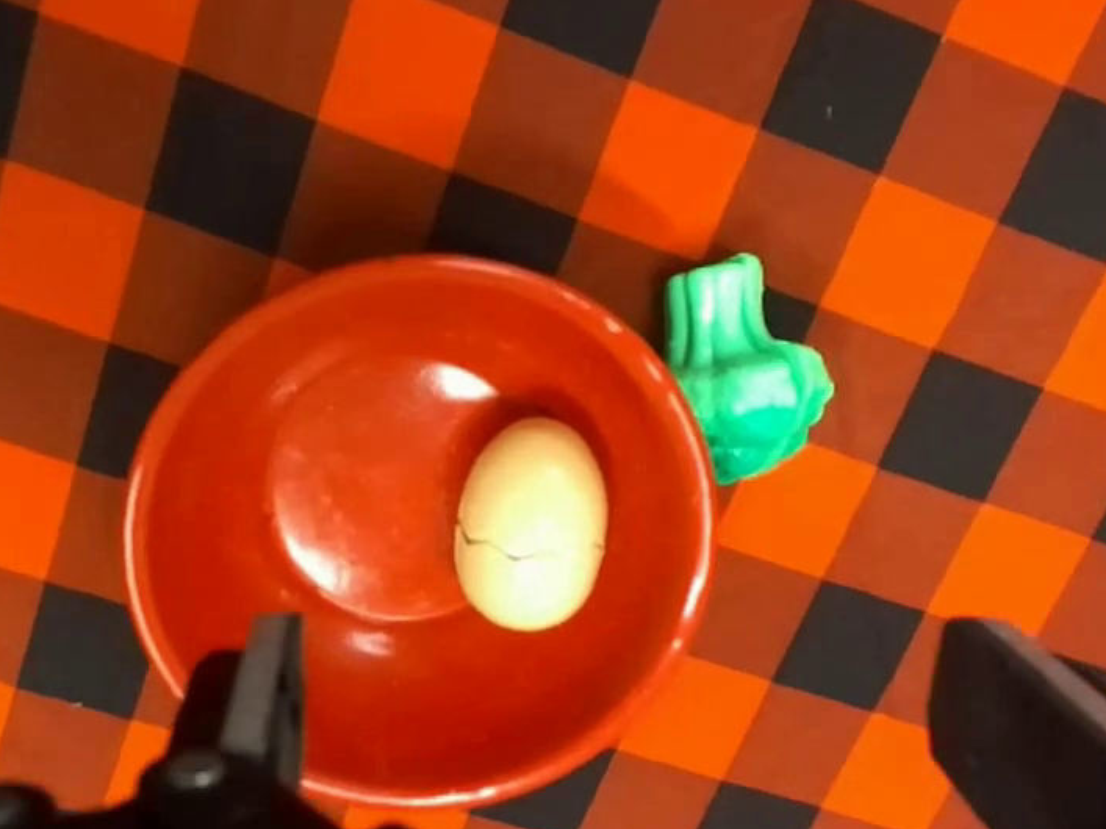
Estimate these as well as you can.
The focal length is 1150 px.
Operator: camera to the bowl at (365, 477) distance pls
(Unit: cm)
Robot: ~36.6 cm
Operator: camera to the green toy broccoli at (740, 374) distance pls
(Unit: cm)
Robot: ~31.3 cm
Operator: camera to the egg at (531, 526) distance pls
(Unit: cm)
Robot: ~32.9 cm
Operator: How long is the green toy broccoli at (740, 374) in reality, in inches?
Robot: ~2.4 in
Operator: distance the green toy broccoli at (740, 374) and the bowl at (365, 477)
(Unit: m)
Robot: ~0.120 m
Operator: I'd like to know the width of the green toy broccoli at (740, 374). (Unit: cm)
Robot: ~3.3 cm
